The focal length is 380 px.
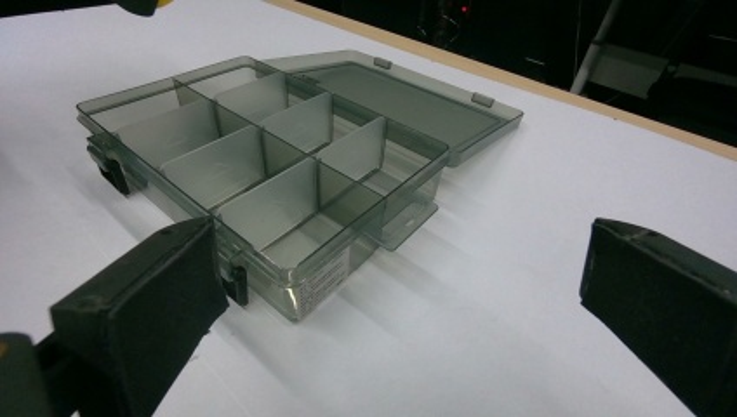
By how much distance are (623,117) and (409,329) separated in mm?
389

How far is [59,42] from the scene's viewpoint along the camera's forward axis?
40.5 centimetres

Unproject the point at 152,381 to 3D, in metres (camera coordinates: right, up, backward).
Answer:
(-0.036, -0.029, -0.063)

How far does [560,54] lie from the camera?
5.941 ft

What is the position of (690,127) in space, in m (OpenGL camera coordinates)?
(0.769, 0.191, -0.892)

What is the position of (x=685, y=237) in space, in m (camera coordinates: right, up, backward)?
(0.204, -0.019, -0.240)

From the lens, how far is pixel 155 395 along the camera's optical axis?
0.212ft

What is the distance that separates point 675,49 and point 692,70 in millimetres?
120

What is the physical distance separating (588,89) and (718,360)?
5.976 feet

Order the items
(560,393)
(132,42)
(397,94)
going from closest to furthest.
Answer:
(560,393) < (397,94) < (132,42)

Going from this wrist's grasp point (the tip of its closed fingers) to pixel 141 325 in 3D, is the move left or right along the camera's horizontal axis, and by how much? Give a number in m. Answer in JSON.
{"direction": "left", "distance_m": 0.045}

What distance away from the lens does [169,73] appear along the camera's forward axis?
0.369m

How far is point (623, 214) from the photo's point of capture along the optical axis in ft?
0.828

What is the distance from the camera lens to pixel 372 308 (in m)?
0.186

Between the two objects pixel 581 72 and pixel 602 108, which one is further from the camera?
pixel 581 72

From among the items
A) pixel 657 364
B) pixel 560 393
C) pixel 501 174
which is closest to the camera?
pixel 657 364

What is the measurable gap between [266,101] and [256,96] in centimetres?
1.1

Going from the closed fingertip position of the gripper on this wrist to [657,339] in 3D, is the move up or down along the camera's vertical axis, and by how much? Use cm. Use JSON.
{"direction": "down", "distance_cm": 1.7}

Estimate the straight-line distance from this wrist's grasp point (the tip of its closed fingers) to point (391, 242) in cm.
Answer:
6.0

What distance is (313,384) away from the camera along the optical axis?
157 millimetres

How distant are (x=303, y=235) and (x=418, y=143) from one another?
9.1 centimetres

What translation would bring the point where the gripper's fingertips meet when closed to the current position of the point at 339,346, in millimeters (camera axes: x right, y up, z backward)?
(-21, -56, -58)

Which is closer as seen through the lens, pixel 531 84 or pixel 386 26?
pixel 531 84

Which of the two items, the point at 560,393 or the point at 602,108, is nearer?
the point at 560,393

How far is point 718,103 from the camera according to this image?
3.118 feet

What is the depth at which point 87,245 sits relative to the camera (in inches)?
7.96

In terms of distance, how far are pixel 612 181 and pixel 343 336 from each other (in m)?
0.235
